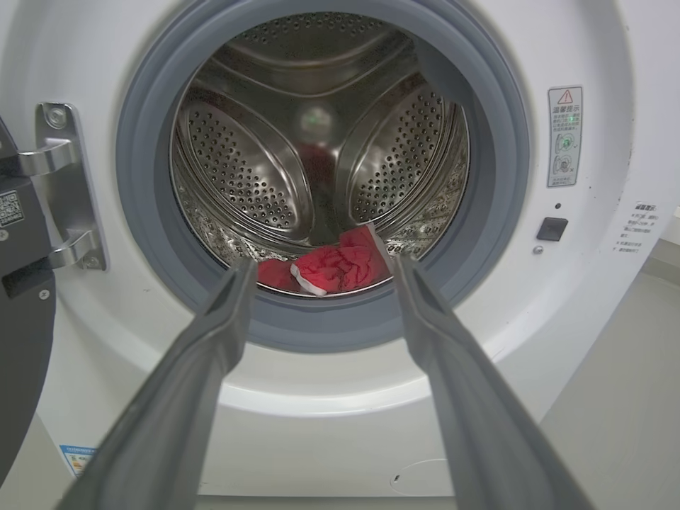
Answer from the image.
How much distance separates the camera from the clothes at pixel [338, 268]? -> about 21 inches
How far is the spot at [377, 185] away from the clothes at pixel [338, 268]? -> about 10 inches
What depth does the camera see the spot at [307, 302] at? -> about 17 inches
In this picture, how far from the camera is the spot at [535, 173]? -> about 12 inches
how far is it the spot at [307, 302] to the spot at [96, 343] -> about 9 inches
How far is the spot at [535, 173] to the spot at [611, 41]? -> about 4 inches
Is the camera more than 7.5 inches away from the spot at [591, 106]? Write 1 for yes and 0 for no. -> 1
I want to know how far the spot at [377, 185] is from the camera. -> about 27 inches
